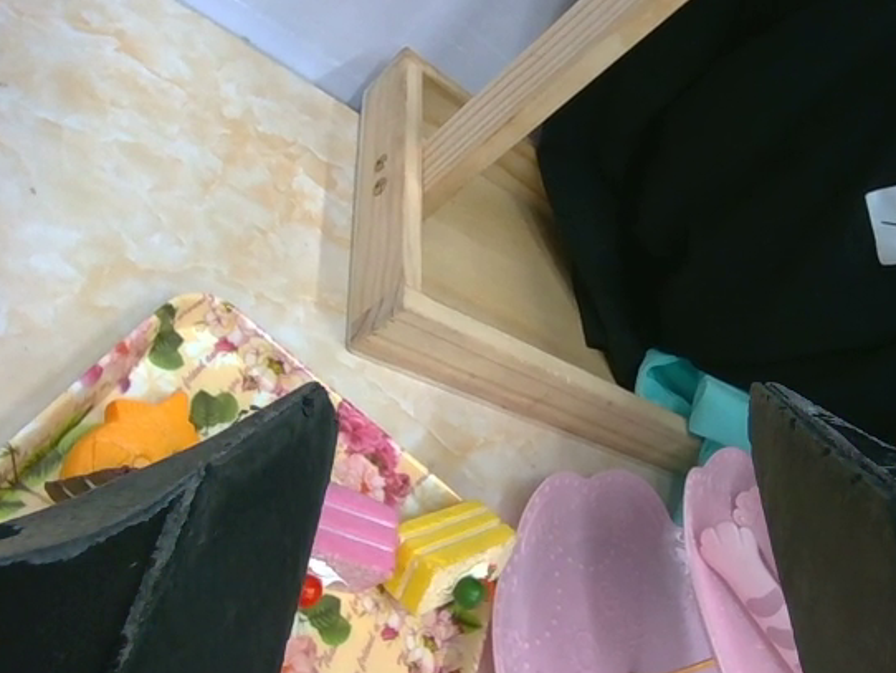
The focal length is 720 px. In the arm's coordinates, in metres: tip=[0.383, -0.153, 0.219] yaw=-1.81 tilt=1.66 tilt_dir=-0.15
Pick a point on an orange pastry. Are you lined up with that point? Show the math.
Orange pastry: at (144, 432)
Where the gripper would land, going straight down: (135, 664)
Offset right in the image ≈ -0.035 m
Offset up in the image ≈ 0.070 m
Image right, in the arm's axes = (cos(yaw), sin(yaw)) = (cos(-1.81), sin(-1.81)) = (-0.237, -0.972)
Image up, in the arm's axes = (-sin(yaw), cos(yaw)) = (0.972, -0.237)
Move = offset right × image right + offset up × image up = -0.035 × (-0.237, -0.972) + 0.070 × (0.972, -0.237) = (0.076, 0.017) m
Target = tip + move = (0.383, -0.153) + (0.076, 0.017) = (0.459, -0.136) m
Length of the move = √(0.076² + 0.017²) = 0.078 m
Lined up (within 0.02 m)? 0.078 ≥ 0.02, so no
